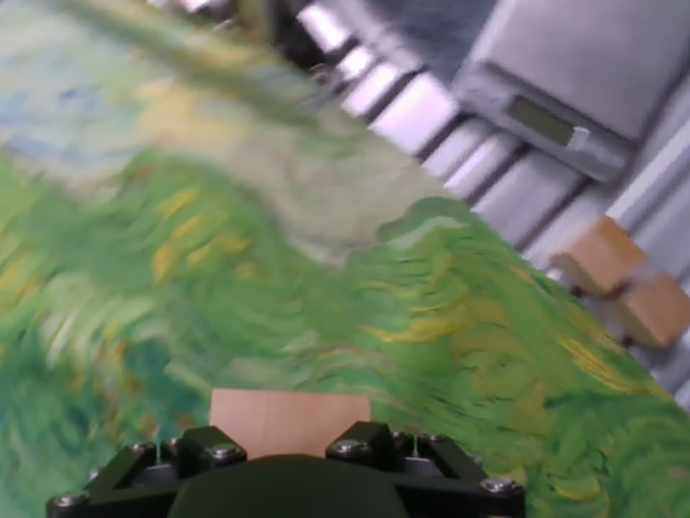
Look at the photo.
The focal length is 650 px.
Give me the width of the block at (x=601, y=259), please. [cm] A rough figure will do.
4 cm.

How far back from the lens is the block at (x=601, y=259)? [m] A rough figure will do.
0.38 m.

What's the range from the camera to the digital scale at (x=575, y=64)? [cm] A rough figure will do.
40 cm.

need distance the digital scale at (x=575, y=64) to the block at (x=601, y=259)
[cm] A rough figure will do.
12 cm.

